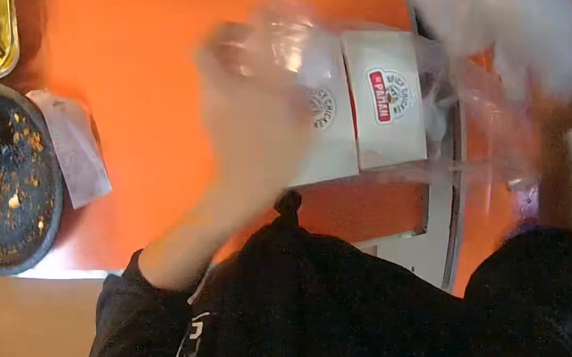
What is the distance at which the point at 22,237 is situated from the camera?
0.424 metres

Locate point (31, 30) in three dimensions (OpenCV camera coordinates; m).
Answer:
(-0.459, -0.275, 0.413)

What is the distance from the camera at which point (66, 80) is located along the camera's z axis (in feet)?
1.477

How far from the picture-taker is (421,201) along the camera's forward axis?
0.616 metres

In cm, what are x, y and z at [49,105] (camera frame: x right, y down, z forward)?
(-36.2, -11.2, 39.5)

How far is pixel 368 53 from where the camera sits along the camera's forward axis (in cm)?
38.6

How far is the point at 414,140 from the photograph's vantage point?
1.374ft

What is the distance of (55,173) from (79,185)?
4.6 cm

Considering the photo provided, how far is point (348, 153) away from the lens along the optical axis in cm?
39.8

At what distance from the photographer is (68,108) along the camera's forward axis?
0.429 metres

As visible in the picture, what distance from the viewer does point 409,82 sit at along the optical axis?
0.405m

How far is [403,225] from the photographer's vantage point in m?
0.610

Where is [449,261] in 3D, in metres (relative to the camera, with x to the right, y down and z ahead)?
(0.352, 0.176, 0.612)
